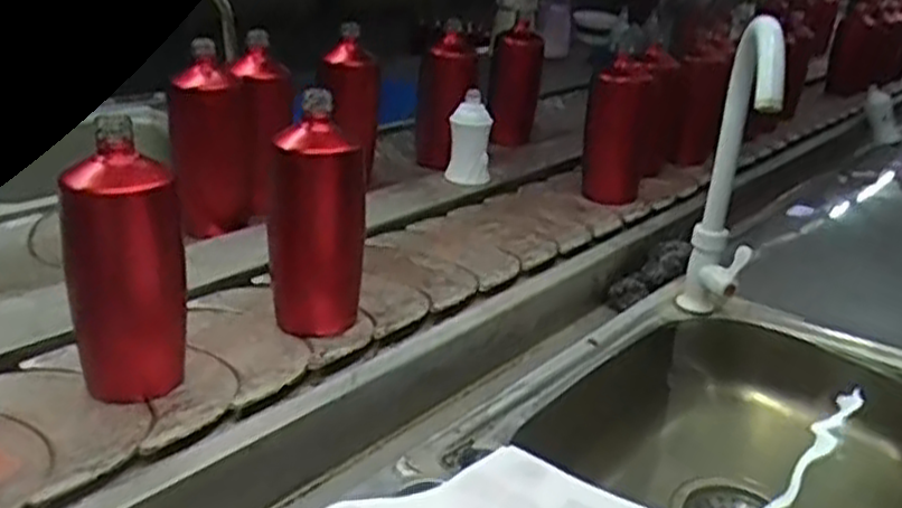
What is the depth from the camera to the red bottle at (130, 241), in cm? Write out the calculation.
Edges: (106, 114), (141, 401)
Actual size parallel to the image plane ≈ 21.6 cm
Apparent size = √((141 - 106)² + (401 - 114)²) = 289 px
Focal length ≈ 860 px
Distance from the camera = focal length × actual size / apparent size = 860 × 21.6 / 289 = 64.3 cm
